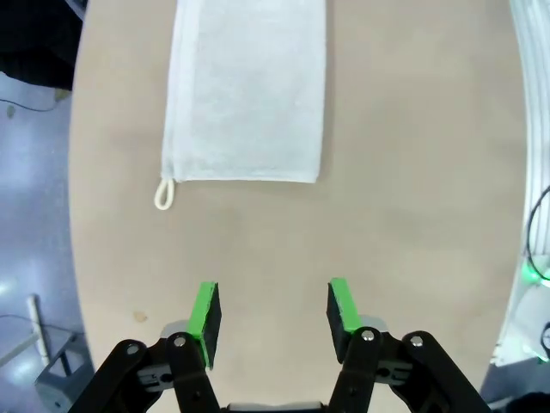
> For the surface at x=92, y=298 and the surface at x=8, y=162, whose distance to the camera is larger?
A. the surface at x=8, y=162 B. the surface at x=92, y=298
A
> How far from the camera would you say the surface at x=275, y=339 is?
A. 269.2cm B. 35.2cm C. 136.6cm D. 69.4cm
B
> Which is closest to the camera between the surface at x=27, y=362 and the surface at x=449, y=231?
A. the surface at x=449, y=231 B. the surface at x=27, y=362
A
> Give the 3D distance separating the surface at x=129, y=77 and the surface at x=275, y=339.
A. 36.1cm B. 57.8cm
A
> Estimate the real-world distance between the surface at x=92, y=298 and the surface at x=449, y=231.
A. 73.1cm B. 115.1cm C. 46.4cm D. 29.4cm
C
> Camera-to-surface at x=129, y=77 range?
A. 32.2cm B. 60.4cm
A
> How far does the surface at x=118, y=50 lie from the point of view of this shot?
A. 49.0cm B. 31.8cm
B
